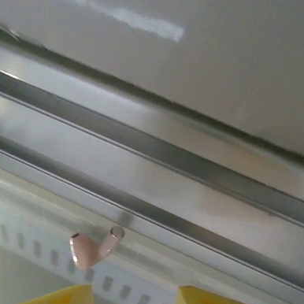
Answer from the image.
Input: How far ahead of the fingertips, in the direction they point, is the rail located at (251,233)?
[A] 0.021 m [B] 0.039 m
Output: [A] 0.021 m
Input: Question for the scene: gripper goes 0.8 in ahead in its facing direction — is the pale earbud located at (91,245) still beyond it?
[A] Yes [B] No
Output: [A] Yes
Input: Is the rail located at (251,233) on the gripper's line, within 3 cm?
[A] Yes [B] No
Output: [B] No
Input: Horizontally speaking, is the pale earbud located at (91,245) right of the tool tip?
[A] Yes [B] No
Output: [B] No
